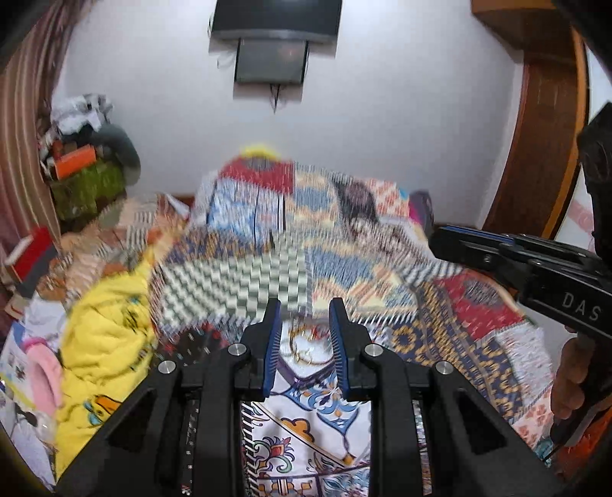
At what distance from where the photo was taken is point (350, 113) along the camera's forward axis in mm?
1298

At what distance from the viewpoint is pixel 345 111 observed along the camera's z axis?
1.289 meters

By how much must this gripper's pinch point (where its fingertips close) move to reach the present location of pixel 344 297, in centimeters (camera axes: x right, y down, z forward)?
(5.6, 4.2, 21.5)

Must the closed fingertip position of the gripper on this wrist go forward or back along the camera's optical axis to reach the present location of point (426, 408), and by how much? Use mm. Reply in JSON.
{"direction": "back", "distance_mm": 74}

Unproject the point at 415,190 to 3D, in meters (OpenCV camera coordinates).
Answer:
(0.846, -0.434, 1.673)

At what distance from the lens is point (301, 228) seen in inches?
25.02

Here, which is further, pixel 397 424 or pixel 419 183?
pixel 419 183

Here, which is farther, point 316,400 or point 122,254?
point 122,254

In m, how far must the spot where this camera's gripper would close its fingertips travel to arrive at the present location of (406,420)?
0.089

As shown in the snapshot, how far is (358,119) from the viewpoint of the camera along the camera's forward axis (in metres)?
1.326

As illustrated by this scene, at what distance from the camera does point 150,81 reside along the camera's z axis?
96.0cm

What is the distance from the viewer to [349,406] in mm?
219

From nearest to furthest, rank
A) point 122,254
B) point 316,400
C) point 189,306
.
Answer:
1. point 316,400
2. point 189,306
3. point 122,254

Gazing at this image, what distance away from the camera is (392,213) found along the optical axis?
786 mm

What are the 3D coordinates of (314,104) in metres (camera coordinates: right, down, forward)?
(0.047, -0.864, 1.248)

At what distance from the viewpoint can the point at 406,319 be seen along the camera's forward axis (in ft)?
1.082

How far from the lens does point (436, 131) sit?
1387 mm

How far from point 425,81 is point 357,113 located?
0.587 metres

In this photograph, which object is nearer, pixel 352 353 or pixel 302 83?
pixel 352 353

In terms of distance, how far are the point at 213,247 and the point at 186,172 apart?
1175 millimetres

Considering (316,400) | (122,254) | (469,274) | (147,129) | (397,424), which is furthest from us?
(147,129)

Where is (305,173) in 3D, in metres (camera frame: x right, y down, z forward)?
(-0.005, -0.260, 0.811)

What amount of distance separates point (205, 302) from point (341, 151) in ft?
4.546

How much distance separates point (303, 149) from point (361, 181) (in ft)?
2.265

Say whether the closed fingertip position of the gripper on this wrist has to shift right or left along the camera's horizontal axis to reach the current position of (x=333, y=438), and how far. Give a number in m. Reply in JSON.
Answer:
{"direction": "right", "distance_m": 0.027}

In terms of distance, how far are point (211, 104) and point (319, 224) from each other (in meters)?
1.123

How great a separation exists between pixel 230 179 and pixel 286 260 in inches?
15.48
